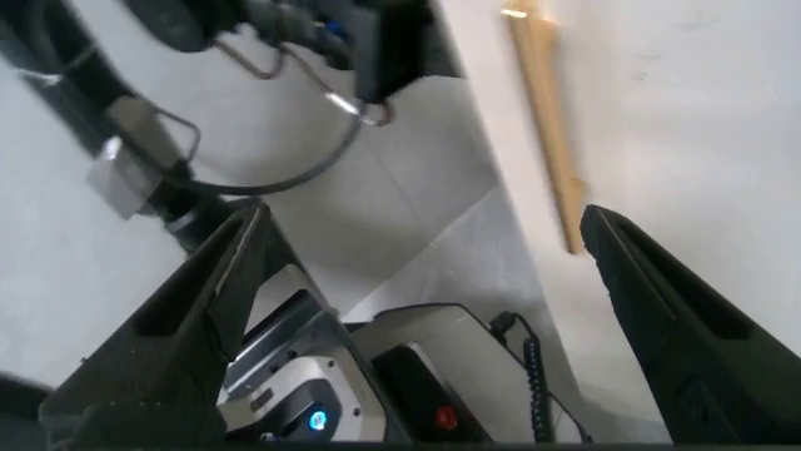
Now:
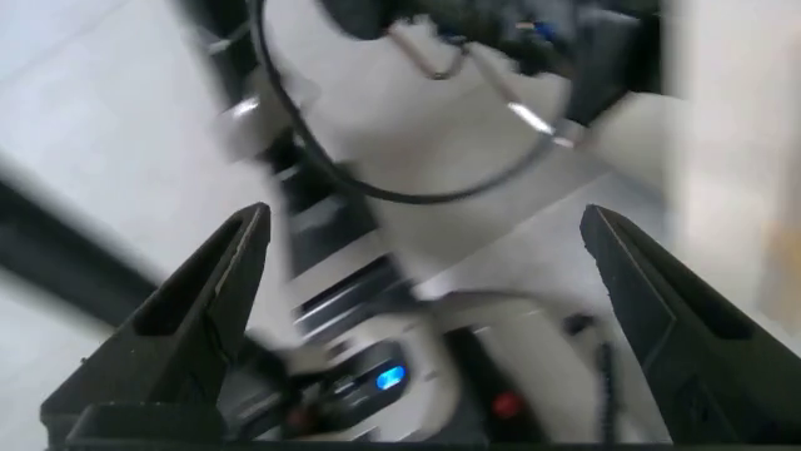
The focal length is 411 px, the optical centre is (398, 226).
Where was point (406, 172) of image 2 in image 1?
[309, 205]
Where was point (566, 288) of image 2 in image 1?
[483, 293]
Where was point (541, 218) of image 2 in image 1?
[452, 228]
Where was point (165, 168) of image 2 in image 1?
[34, 243]
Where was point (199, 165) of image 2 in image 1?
[76, 234]
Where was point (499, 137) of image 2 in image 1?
[398, 156]
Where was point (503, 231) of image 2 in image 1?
[419, 245]
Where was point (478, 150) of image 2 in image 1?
[379, 172]
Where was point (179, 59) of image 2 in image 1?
[27, 124]
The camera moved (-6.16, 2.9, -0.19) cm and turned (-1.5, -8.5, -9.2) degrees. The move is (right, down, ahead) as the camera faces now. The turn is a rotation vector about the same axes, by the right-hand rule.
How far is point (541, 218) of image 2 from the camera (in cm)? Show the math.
Match in image 1: (452, 228)
Lens distortion: small
Without the rotation = (452, 228) rotated by (1.5, 8.5, 9.2) degrees = (515, 231)
Shift in x = 515 - 541 = -26 px
Pixels from centre = 515 - 398 = 117 px
Depth = (focal length · move right - pixels from centre · move ahead) / shift = (411 · (-6.16) - 117 · (-0.19)) / (-26) = (-2531.76 - (-22.23)) / (-26) = -2509.53 / (-26) = 96.5 cm
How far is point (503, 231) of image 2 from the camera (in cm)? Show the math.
Match in image 1: (419, 245)
Lens distortion: small
Without the rotation = (419, 245) rotated by (1.5, 8.5, 9.2) degrees = (478, 243)
Shift in x = 478 - 503 = -25 px
Pixels from centre = 478 - 398 = 80 px
Depth = (focal length · move right - pixels from centre · move ahead) / shift = (411 · (-6.16) - 80 · (-0.19)) / (-25) = (-2531.76 - (-15.2)) / (-25) = -2516.56 / (-25) = 100.7 cm
